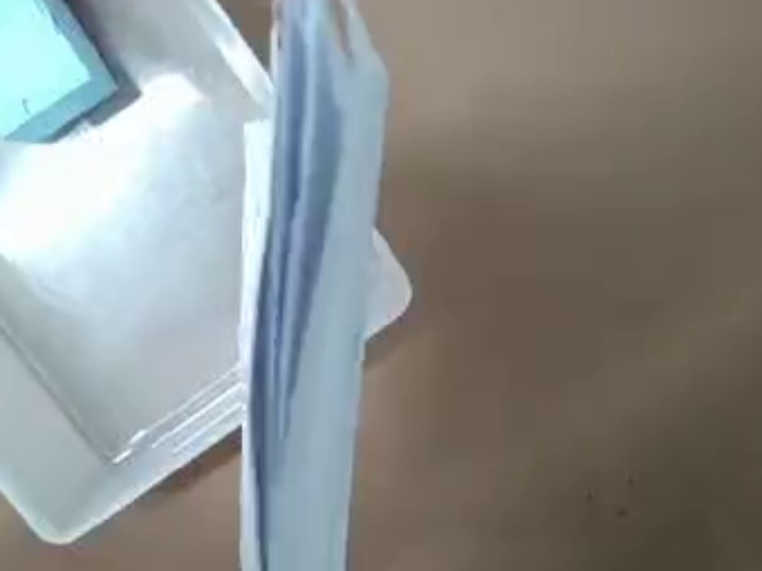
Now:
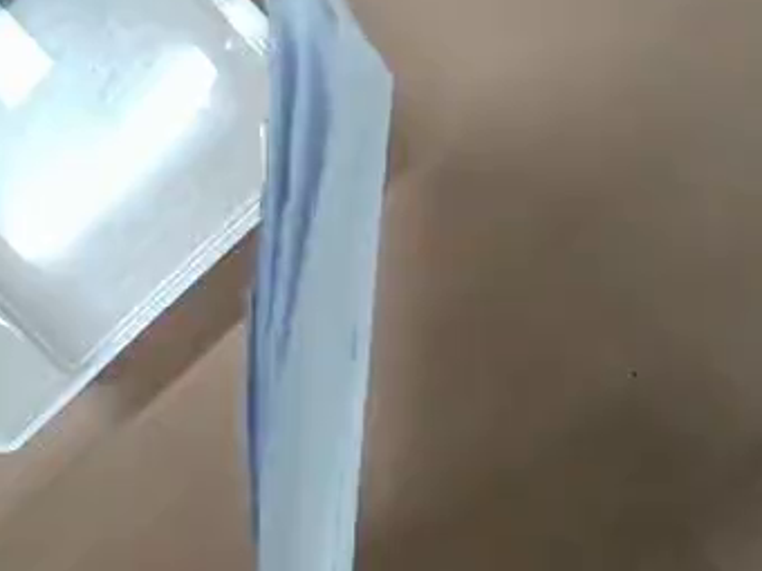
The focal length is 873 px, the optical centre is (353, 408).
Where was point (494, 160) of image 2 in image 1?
[518, 316]
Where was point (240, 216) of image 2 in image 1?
hidden
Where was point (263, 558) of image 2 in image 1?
moved
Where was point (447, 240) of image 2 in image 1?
[467, 380]
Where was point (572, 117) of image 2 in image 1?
[590, 289]
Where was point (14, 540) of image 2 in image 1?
out of view
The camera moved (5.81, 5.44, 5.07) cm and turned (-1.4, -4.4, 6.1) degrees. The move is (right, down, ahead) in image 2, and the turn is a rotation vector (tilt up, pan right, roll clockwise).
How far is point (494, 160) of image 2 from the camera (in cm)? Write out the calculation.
Match in image 1: (518, 316)
Lens distortion: small
Corrected for the turn = (518, 316) rotated by (1.4, 4.4, -6.1) degrees = (577, 272)
Disparity in y = 272 - 160 = 112 px
Pixels from centre = 272 - 408 = -136 px
Depth = (focal length × move down - pixels from centre × move ahead) / disparity = (873 × 5.44 - (-136) × 5.07) / 112 = (4749.12 - (-689.52)) / 112 = 5438.64 / 112 = 48.6 cm
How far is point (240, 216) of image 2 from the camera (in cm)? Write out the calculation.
Match in image 1: hidden, so can't triangulate
Depth by eye ≈ 49.0 cm
